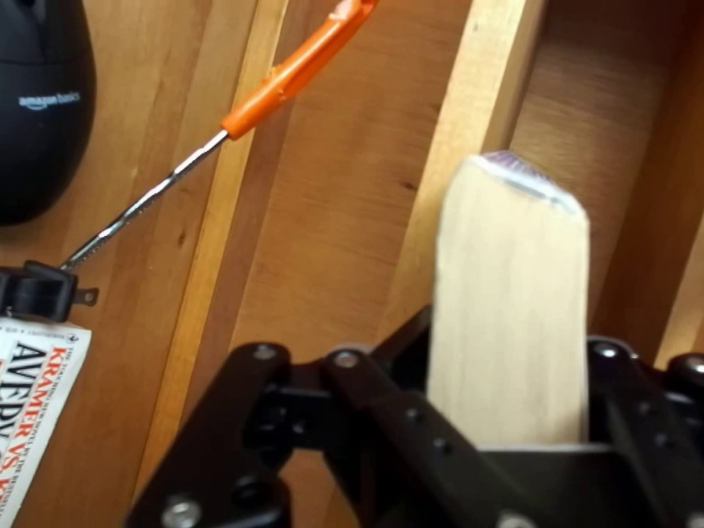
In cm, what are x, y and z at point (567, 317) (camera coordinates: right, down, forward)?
(5.1, 1.3, 12.4)

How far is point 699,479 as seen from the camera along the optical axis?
7.4 cm

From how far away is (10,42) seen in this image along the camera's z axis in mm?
162

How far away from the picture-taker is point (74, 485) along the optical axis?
289mm

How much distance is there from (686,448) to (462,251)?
65 mm

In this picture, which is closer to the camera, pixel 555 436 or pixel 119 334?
pixel 555 436

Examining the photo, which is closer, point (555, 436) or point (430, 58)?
point (555, 436)

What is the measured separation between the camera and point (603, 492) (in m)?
0.083

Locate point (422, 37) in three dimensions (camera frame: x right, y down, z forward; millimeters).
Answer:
(43, -139, 330)

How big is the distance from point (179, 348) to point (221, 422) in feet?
0.804

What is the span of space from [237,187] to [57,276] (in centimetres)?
13.0

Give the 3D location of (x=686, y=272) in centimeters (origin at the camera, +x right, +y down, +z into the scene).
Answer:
(10.9, 0.3, 17.0)

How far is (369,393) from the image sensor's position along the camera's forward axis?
0.355 ft

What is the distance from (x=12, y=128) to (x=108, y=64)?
0.247ft

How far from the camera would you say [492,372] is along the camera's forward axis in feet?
0.399

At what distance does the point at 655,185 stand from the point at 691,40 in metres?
0.087

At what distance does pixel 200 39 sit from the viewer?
27.8 cm

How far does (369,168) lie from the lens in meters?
0.338

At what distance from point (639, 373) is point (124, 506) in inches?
12.91

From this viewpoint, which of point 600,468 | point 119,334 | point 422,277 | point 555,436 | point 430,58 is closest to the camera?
point 600,468

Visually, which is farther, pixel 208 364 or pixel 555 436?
pixel 208 364

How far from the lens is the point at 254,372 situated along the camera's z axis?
4.56 inches

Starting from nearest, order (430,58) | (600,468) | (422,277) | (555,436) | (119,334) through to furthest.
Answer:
1. (600,468)
2. (555,436)
3. (422,277)
4. (119,334)
5. (430,58)
